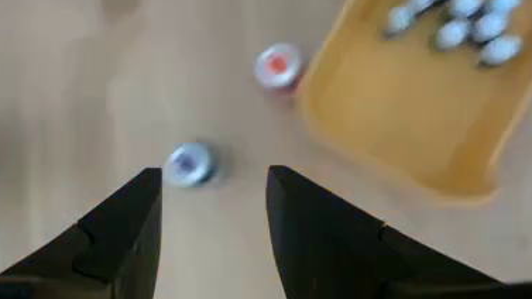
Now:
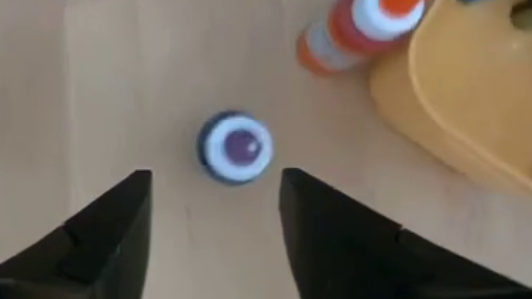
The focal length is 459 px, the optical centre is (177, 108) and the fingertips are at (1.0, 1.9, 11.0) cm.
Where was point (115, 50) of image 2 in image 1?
[142, 105]
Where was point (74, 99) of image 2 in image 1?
[118, 140]
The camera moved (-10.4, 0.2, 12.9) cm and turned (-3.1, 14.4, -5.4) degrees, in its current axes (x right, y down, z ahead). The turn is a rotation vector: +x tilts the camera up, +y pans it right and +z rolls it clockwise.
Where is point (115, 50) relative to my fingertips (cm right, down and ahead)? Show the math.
In image 1: (142, 105)
Lens distortion: small
With the camera's turn undone = (142, 105) rotated by (3.1, -14.4, 5.4) degrees = (23, 70)
Disparity in x = 23 − 115 = -92 px
Pixels from centre = 23 − 177 = -154 px
Depth = (focal length × move right − pixels from centre × move ahead) ÷ disparity = (459 × (-10.4) − (-154) × 12.9) ÷ (-92) = (-4773.6 − (-1986.6)) ÷ (-92) = -2787 ÷ (-92) = 30.3 cm
Right of the camera = (x − centre x) × depth ÷ focal length = (115 − 177) × 30.3 ÷ 459 = -4.1 cm
Down from the camera = (y − centre y) × depth ÷ focal length = (50 − 108) × 30.3 ÷ 459 = -3.8 cm
From the fingertips = (right, down, depth) − fingertips = (-4.1, -3.8, 30.3) − (1.0, 1.9, 11.0) = (-5.1, -5.7, 19.3) cm
Between the fingers? no
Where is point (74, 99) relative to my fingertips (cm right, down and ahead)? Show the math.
In image 1: (118, 140)
Lens distortion: small
With the camera's turn undone = (118, 140) rotated by (3.1, -14.4, 5.4) degrees = (-7, 105)
Disparity in x = -7 − 74 = -81 px
Pixels from centre = -7 − 177 = -184 px
Depth = (focal length × move right − pixels from centre × move ahead) ÷ disparity = (459 × (-10.4) − (-184) × 12.9) ÷ (-81) = (-4773.6 − (-2373.6)) ÷ (-81) = -2400 ÷ (-81) = 29.6 cm
Right of the camera = (x − centre x) × depth ÷ focal length = (74 − 177) × 29.6 ÷ 459 = -6.6 cm
Down from the camera = (y − centre y) × depth ÷ focal length = (99 − 108) × 29.6 ÷ 459 = -0.6 cm
From the fingertips = (right, down, depth) − fingertips = (-6.6, -0.6, 29.6) − (1.0, 1.9, 11.0) = (-7.6, -2.5, 18.6) cm
Between the fingers? no
